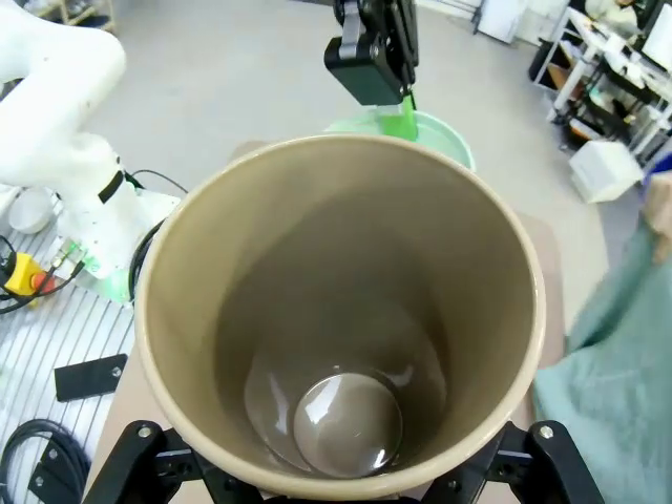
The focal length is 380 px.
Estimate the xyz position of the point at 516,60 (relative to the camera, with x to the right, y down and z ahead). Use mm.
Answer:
(1505, -1722, 2710)

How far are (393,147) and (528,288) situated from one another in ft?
0.19

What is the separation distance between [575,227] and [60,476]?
2.33 meters

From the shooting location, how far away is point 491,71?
2.50 metres

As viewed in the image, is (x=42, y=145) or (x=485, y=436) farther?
(x=42, y=145)

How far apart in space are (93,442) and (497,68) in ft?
10.50

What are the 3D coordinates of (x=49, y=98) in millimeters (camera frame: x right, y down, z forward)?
(-341, -191, 323)

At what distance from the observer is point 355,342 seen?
16.4 cm

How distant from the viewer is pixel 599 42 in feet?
5.67

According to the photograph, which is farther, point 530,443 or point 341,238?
point 341,238

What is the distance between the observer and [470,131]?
2.07 m

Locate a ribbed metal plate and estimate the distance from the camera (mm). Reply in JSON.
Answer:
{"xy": [63, 347], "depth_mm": 537}

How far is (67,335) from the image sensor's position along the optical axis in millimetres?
549

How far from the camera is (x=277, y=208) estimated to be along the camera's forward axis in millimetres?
123

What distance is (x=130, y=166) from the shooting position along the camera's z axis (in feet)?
5.37

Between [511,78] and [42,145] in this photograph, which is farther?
[511,78]

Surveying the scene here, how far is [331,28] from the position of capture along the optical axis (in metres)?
2.50

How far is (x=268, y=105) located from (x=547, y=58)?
6.982 ft
